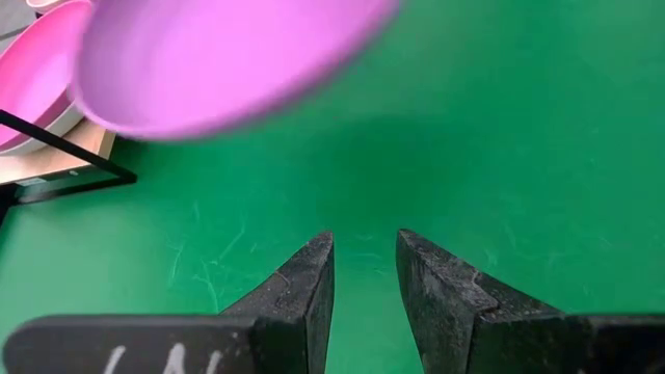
**Question:** Robot, how far forward along the tool axis is the pink plate at (190,63) from your fingertips, in cm? Digits only.
**Answer:** 9.5

**Question:** Could you work out how far sideways the hand must move to line up with the pink plate at (190,63), in cm? Digits only. Use signs: + is right.
**Answer:** -8.8

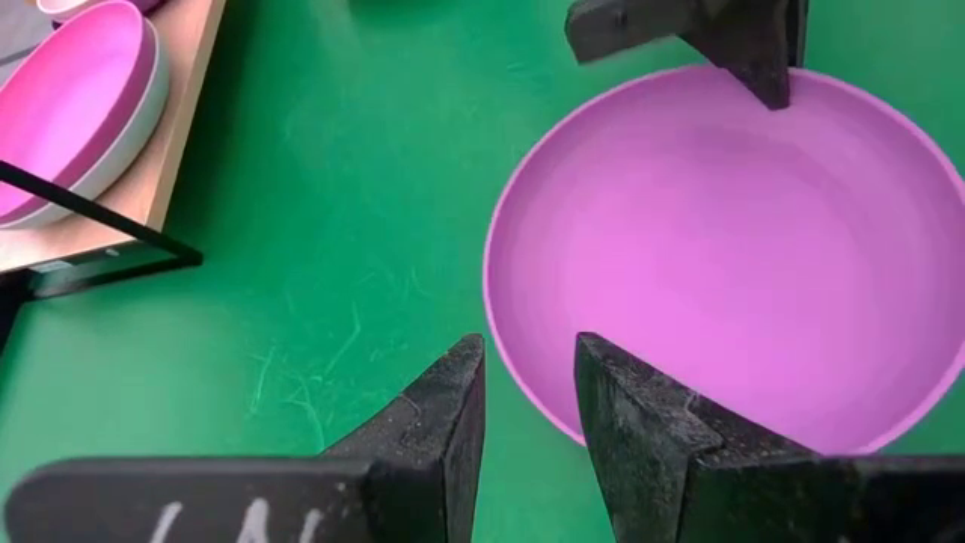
**Question:** Robot, how far forward along the tool axis is the pink plate at (726,233) from your fingertips, in cm? Digits only.
**Answer:** 12.6

**Question:** Could you work out how far sideways the hand must move to line up with the pink plate at (726,233), in cm? Digits only. Positive means right.
**Answer:** 10.2

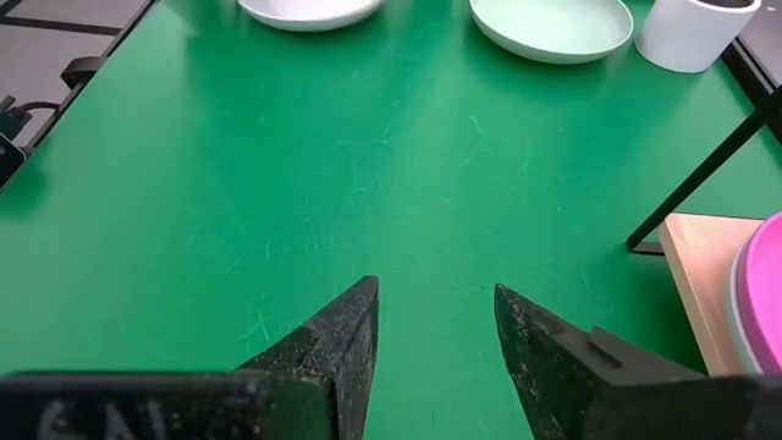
**Question:** Robot, how far forward along the tool axis is the pink plate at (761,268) from your fingertips, in cm? Digits only.
**Answer:** 10.5

**Question:** Could you work out how far sideways the hand must move to line up with the pink plate, in cm? Digits only. Positive means right.
**Answer:** 20.1

